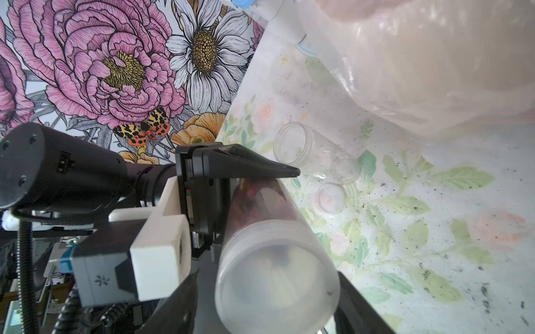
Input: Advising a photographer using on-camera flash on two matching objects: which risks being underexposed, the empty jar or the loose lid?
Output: The loose lid.
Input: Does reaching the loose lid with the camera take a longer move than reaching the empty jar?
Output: Yes.
